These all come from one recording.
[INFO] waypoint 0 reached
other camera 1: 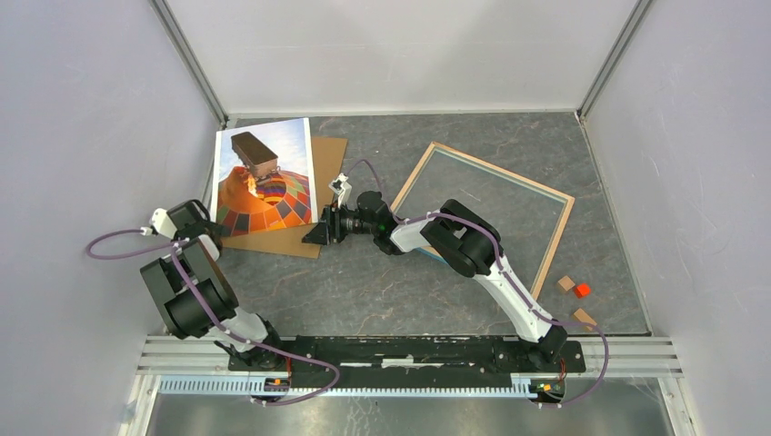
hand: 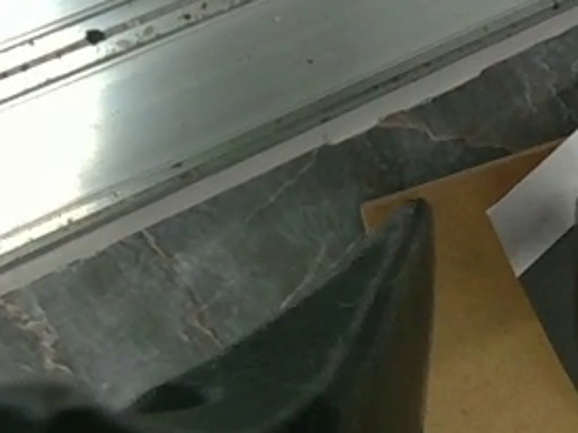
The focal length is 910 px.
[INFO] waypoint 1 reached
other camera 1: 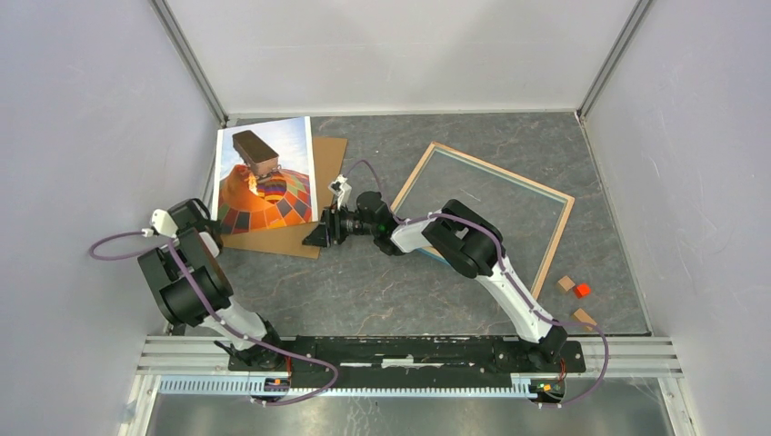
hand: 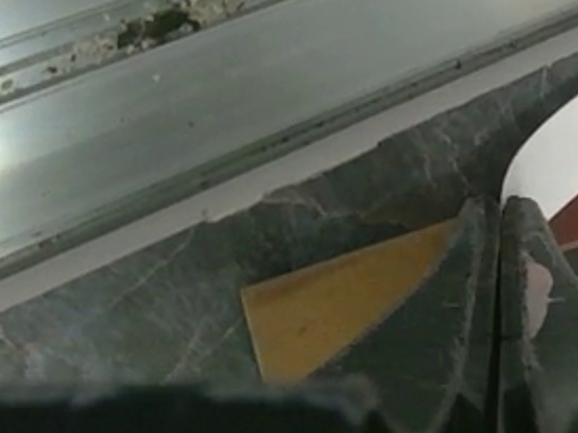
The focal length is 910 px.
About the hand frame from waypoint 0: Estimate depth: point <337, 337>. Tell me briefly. Somewhere near 3.6 in.
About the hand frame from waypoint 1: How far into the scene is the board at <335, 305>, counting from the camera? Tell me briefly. About 6.1 in.
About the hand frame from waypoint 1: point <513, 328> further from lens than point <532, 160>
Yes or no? No
